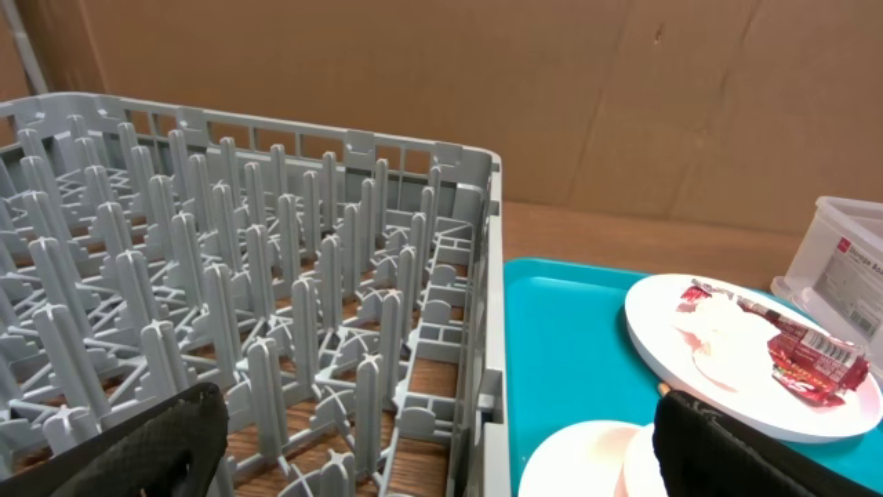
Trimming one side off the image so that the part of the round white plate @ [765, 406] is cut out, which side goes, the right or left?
right
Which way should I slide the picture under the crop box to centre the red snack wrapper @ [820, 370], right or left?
left
